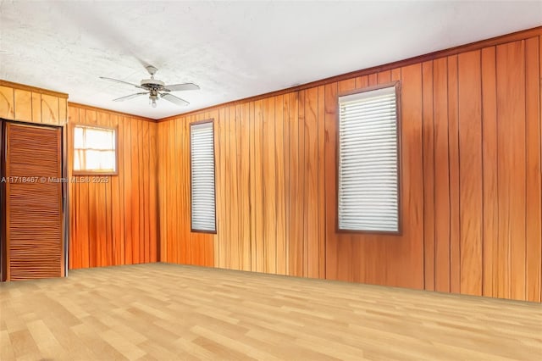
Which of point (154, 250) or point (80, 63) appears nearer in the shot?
point (80, 63)

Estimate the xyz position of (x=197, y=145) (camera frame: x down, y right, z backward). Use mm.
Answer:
(-667, -1390, -5355)

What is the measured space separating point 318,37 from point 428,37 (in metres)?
1.16

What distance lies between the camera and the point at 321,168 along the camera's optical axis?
4023mm

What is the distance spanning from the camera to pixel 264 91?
4434 mm

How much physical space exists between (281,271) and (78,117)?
437 cm

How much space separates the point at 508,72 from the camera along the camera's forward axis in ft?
9.73

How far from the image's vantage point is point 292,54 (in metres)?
3.29

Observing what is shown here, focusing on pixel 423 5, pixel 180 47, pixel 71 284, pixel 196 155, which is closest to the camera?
pixel 423 5

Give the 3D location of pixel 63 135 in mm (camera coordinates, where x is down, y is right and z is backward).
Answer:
(-708, -3234, -4406)

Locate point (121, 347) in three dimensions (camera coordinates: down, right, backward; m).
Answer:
(1.14, -1.03, -1.94)

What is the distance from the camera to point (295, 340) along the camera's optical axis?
202 centimetres

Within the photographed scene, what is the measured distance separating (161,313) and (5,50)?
3.28 meters

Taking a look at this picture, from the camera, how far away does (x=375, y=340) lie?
2012mm

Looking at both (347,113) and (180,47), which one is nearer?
(180,47)

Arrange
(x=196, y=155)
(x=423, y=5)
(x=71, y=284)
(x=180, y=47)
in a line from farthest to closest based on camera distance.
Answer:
1. (x=196, y=155)
2. (x=71, y=284)
3. (x=180, y=47)
4. (x=423, y=5)

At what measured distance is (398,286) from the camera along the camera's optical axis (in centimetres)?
344

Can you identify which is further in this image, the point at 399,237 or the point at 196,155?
the point at 196,155

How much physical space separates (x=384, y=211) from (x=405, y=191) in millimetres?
347

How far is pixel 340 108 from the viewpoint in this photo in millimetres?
3885

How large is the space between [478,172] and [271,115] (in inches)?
112

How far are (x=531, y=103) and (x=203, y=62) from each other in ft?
11.8

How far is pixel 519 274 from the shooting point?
113 inches
